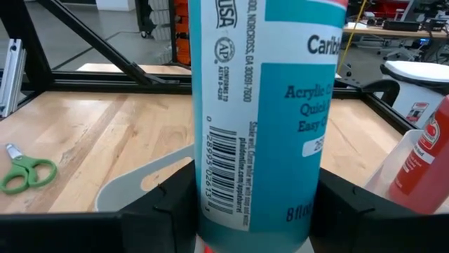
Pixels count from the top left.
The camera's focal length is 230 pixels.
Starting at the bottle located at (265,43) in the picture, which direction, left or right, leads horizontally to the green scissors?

left

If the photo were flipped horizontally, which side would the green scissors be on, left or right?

right

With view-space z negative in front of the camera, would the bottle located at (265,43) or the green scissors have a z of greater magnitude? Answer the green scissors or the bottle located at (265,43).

the green scissors

